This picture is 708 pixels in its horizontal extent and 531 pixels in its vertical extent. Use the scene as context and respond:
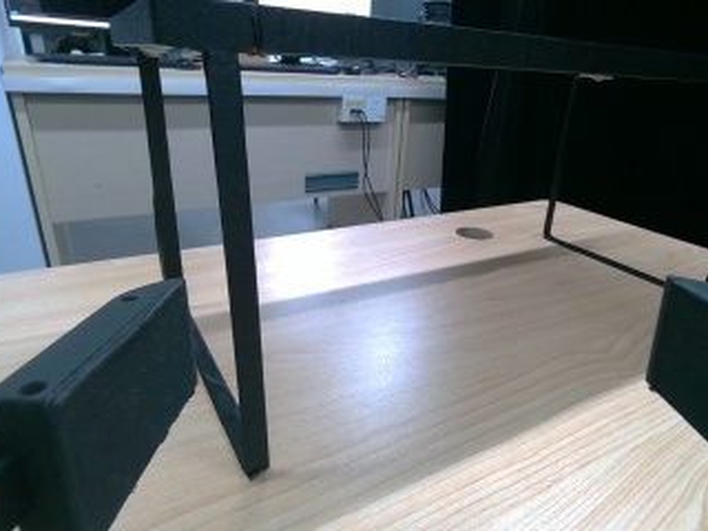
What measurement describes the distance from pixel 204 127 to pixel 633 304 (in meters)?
1.598

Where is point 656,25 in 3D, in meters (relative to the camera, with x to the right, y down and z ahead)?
(0.595, -0.474, 0.922)

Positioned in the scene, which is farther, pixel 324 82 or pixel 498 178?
pixel 324 82

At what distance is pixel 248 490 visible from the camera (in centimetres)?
22.2

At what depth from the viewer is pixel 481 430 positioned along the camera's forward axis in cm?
26.5

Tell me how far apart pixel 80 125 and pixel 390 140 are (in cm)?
120.2

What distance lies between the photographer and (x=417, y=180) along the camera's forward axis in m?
2.306

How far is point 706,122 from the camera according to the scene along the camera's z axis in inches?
34.41

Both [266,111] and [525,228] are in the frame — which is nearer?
[525,228]

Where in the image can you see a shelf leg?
[237,266]

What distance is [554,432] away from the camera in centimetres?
26.4

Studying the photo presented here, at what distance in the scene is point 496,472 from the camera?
0.236 metres

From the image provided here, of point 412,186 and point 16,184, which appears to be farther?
point 412,186

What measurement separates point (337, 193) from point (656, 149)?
1340 mm

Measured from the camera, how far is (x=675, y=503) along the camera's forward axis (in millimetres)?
220

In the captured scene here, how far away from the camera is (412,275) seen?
0.469 meters

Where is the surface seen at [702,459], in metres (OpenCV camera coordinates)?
(0.185, 0.103, 0.247)

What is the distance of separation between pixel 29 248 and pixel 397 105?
1.489 metres
